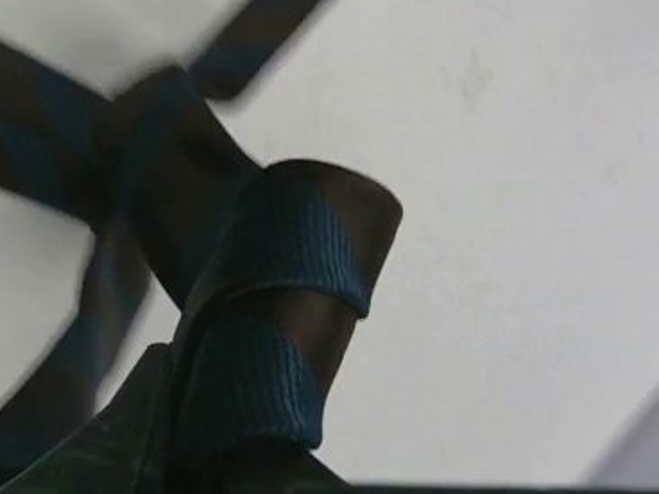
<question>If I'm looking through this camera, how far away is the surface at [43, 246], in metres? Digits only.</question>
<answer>0.396</answer>
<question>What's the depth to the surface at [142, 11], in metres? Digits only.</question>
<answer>0.362</answer>
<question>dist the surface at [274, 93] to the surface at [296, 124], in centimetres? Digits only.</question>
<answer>2.4</answer>
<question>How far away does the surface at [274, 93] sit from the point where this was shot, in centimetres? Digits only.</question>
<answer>41.3</answer>
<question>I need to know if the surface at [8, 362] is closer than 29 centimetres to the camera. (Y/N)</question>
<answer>N</answer>
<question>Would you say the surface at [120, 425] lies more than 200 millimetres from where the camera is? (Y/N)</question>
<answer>N</answer>
